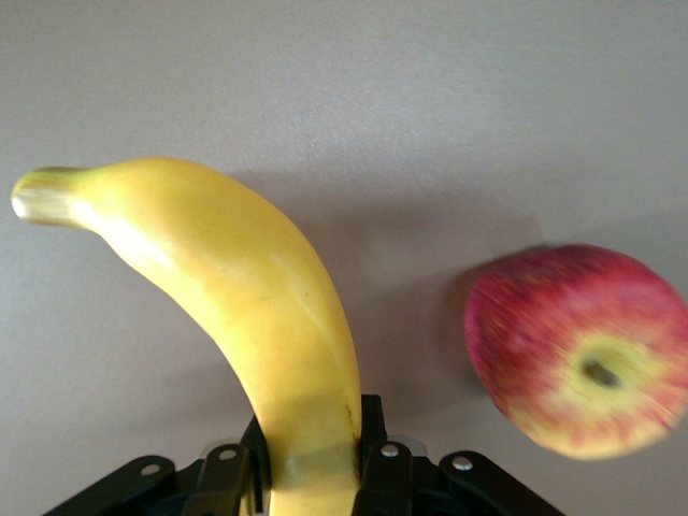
Find a banana and give the pixel.

(248, 312)

